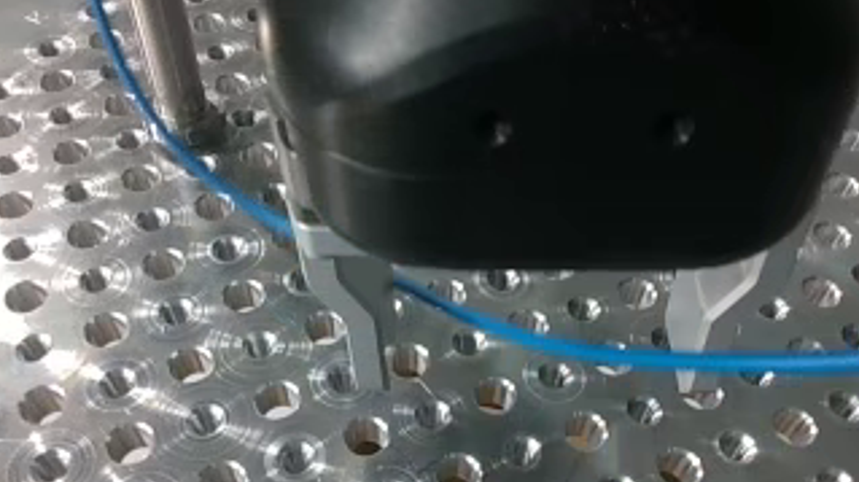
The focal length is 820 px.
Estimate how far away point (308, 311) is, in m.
0.180
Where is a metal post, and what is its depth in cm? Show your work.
Pixel: (184, 106)
Endpoints: (147, 68), (196, 53)
Span in the image = √((196 − 147)² + (68 − 53)²) = 51 px
Physical span ≈ 1.2 cm
Distance = focal length × physical span / span in the image = 820 × 1.2 / 51 = 19.3 cm
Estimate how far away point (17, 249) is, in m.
0.184
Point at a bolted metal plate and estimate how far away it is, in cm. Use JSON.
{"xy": [157, 472], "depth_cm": 15.6}
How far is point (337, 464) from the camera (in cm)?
16.0
